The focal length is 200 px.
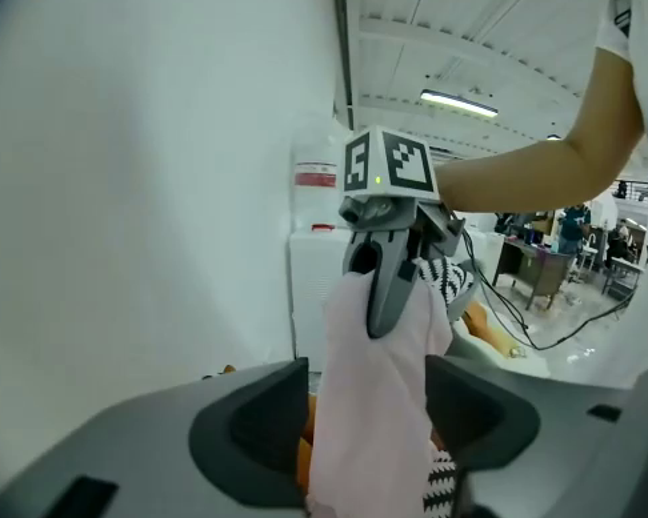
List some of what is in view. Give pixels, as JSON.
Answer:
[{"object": "cloth", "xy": [372, 449]}]

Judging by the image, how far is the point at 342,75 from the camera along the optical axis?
213.5 centimetres

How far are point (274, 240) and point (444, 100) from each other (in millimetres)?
2968

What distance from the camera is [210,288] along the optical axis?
17.91 inches

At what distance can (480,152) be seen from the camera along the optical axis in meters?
3.943

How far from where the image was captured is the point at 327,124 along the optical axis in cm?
83.7

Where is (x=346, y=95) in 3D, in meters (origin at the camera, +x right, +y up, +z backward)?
(0.254, 2.699, -2.765)

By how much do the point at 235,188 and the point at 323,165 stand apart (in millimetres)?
443

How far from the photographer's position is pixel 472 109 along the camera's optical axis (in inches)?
76.90

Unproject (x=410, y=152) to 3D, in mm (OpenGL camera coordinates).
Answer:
(71, 93, -150)

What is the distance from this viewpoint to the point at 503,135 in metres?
2.743

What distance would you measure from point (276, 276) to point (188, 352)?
51.8 cm

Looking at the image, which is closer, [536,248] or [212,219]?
[212,219]

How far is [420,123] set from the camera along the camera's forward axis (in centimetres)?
345.2

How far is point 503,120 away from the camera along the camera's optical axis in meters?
2.282

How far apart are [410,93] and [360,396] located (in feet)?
12.739

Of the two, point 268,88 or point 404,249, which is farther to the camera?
point 268,88

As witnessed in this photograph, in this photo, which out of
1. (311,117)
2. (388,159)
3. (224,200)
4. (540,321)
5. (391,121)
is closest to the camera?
(388,159)
